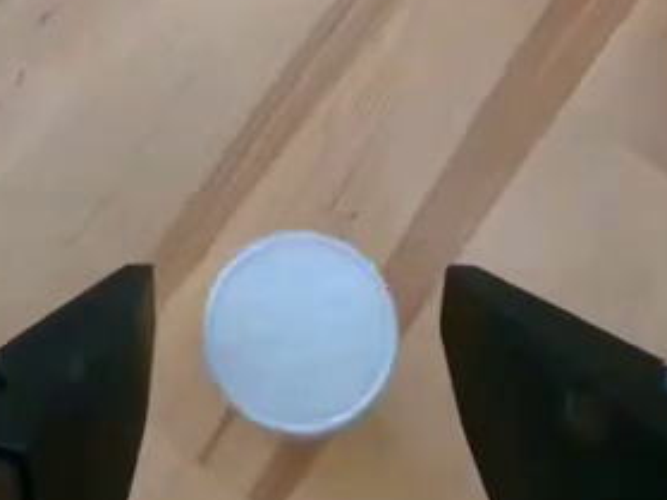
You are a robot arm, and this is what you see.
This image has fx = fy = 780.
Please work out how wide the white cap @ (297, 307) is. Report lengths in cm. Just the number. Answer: 2.4
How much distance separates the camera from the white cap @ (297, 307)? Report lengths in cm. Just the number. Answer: 9.9
